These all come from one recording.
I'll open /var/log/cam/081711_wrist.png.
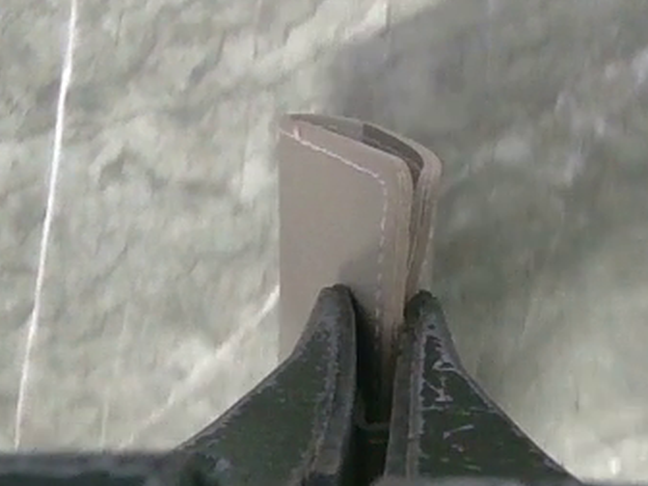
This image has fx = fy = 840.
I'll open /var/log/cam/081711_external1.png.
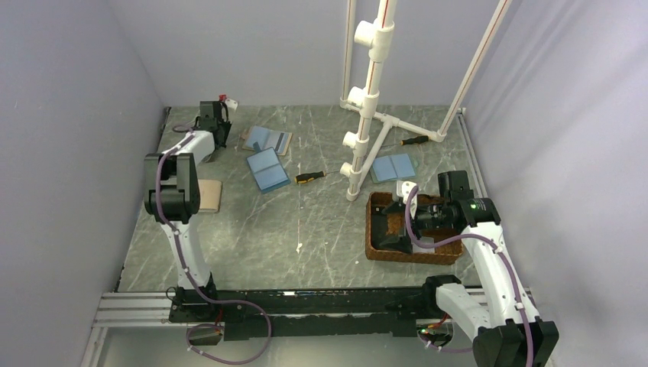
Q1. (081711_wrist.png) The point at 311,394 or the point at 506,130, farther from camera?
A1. Of the point at 311,394 and the point at 506,130, the one sitting further away is the point at 506,130.

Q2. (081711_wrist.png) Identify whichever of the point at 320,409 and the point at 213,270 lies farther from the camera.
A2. From the camera's viewpoint, the farther of the point at 320,409 and the point at 213,270 is the point at 213,270.

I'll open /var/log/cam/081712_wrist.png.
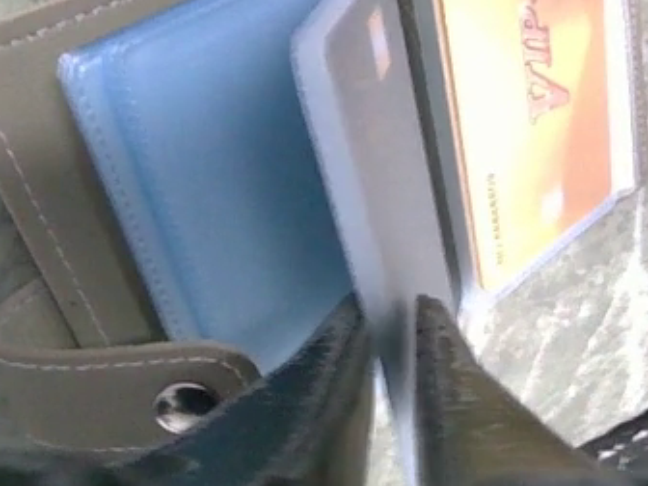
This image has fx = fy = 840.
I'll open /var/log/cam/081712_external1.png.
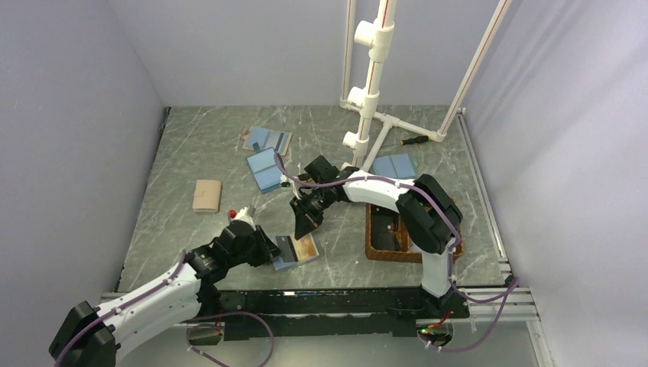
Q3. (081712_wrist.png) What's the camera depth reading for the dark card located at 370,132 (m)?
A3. The dark card located at 370,132 lies at roughly 0.134 meters from the camera.

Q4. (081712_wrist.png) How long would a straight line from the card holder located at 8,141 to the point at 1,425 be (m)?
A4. As the crow flies, the card holder located at 8,141 to the point at 1,425 is 0.050 meters.

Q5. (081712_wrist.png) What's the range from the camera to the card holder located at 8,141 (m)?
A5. The picture puts the card holder located at 8,141 at a depth of 0.136 meters.

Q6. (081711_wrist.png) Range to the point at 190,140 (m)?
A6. The estimated depth of the point at 190,140 from the camera is 0.230 meters.

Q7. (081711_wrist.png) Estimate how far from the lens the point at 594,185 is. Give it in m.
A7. In camera coordinates, the point at 594,185 has a depth of 0.177 meters.

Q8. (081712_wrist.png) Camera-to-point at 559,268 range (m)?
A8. Measured from the camera, the point at 559,268 is 0.232 meters away.

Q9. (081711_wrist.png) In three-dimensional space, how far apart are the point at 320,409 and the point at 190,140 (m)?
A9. From the point at 320,409 to the point at 190,140 it is 0.149 meters.

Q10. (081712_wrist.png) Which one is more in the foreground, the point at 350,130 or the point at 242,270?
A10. The point at 350,130 and the point at 242,270 differ in depth, and the closer of them is the point at 350,130.

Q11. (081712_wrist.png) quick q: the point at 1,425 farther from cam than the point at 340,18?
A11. Yes

